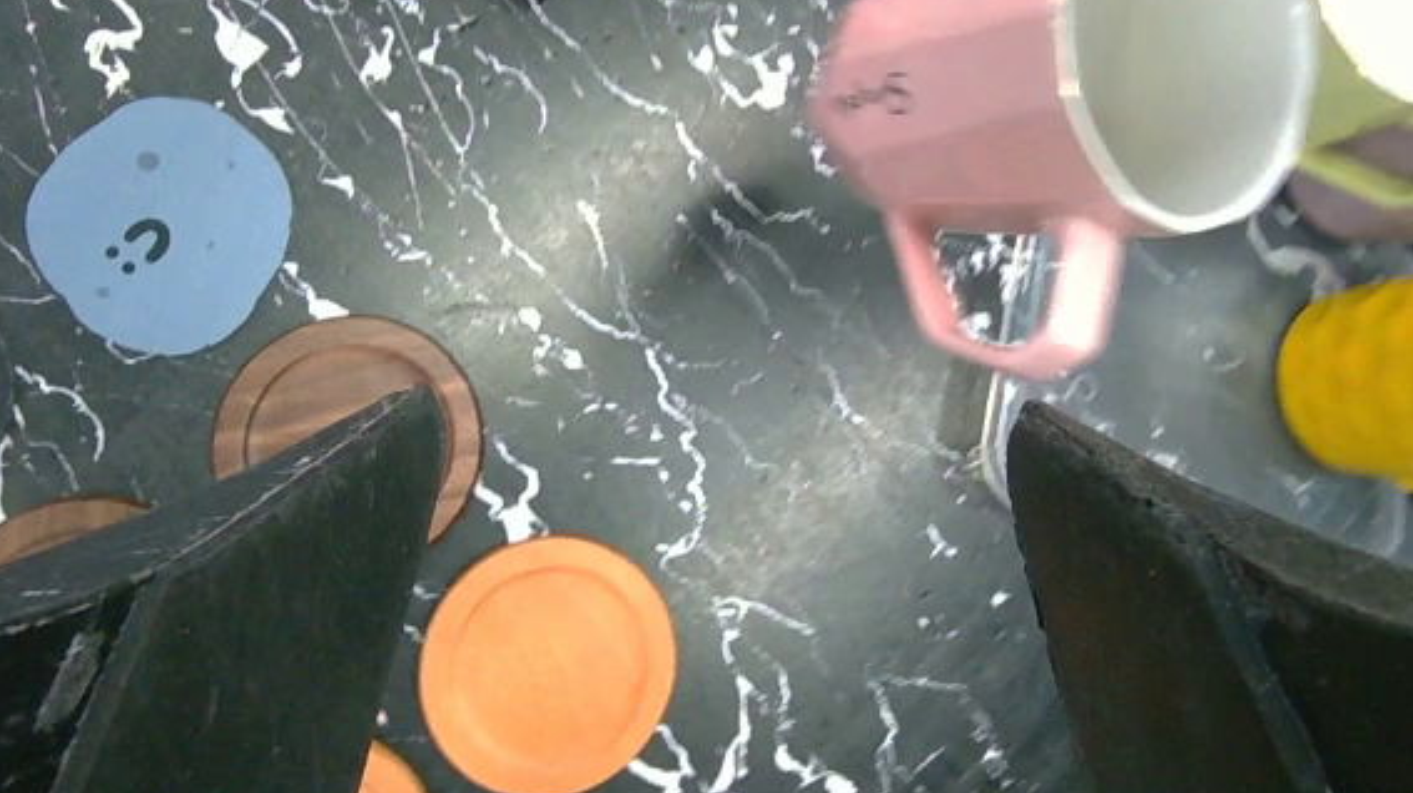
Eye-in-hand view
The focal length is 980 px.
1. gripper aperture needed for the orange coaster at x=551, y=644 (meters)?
Looks like 0.087m.
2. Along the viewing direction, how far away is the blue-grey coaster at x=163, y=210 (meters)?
That's 0.337m.
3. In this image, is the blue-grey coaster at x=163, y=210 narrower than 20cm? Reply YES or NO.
YES
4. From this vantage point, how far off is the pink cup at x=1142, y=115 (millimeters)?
About 248mm from the camera.
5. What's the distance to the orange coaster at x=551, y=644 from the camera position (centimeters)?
Roughly 34.6cm from the viewpoint.
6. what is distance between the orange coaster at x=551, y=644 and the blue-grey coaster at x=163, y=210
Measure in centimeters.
Somewhere around 20.3cm.
